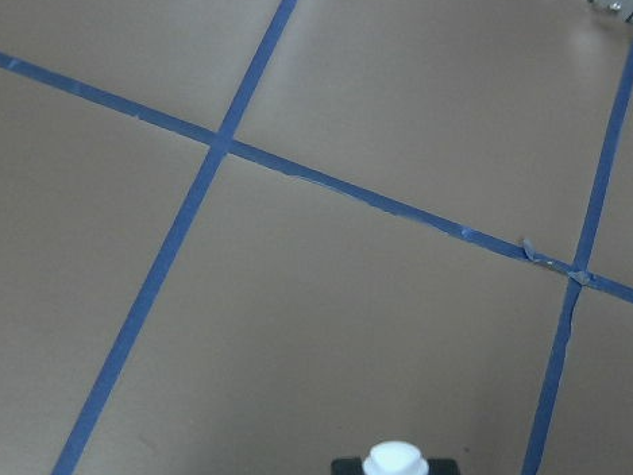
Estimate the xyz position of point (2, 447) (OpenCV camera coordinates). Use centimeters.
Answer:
(-16.6, 11.1, 33.2)

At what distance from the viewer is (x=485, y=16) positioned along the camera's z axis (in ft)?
1.52

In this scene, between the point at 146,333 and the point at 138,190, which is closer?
the point at 146,333

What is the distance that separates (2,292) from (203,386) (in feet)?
0.41

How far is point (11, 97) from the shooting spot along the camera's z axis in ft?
1.32

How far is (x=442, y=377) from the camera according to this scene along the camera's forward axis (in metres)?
0.37

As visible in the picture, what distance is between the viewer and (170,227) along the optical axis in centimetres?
38.3

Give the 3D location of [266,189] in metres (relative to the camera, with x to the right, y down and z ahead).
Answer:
(-0.031, -0.030, 0.398)

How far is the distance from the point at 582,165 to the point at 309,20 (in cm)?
21.3

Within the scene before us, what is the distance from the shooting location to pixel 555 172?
1.388ft

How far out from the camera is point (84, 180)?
0.39 meters

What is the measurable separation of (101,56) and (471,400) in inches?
12.56

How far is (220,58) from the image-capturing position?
1.403 feet

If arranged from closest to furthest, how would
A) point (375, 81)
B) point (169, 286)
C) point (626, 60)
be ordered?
point (169, 286)
point (375, 81)
point (626, 60)

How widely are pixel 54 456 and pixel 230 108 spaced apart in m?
0.23

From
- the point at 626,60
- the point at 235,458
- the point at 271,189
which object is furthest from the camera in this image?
the point at 626,60

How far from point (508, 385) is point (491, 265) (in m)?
0.08

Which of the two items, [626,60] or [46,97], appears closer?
[46,97]

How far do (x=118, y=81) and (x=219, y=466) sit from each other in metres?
0.25

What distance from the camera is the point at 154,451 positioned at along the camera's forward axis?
1.107 ft

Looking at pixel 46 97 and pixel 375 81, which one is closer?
pixel 46 97

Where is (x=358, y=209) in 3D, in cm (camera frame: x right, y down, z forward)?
(2.7, -1.8, 39.9)

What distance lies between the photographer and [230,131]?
40.9 cm
